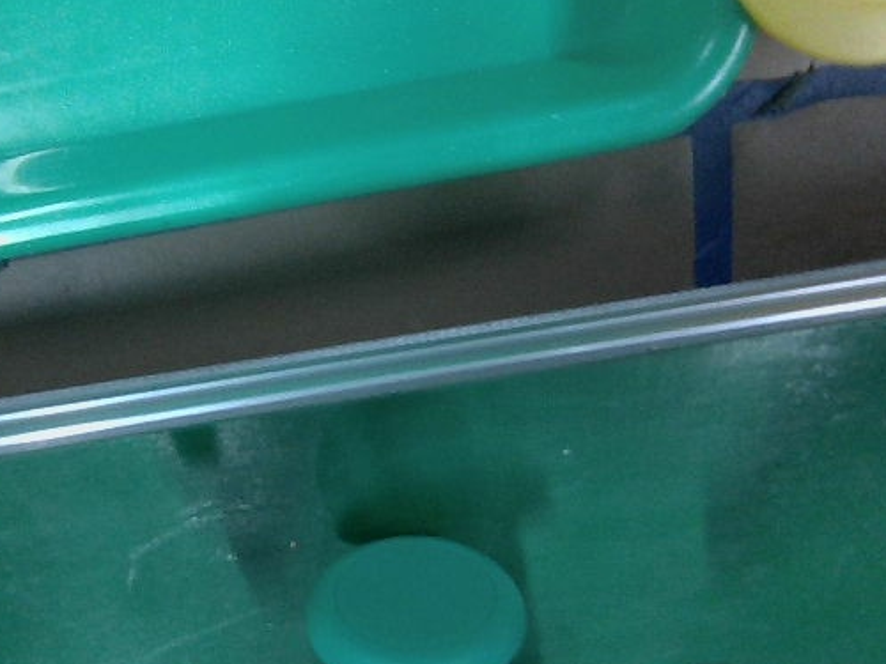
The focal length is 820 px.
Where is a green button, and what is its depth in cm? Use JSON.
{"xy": [415, 615], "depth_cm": 15.1}
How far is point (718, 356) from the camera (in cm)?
15.2
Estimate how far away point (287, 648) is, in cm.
16.9
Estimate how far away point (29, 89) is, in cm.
18.9
